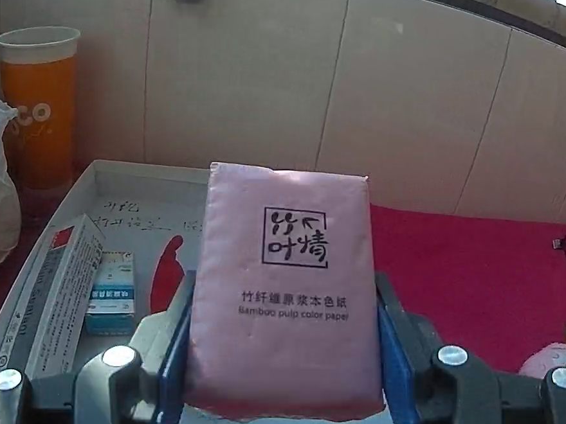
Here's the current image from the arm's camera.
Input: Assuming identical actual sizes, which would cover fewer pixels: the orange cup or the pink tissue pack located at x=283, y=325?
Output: the orange cup
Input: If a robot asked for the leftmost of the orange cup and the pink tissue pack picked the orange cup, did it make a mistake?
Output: no
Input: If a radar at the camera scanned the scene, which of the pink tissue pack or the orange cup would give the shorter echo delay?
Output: the pink tissue pack
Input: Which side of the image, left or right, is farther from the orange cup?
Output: right
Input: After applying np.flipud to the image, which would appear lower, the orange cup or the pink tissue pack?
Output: the orange cup
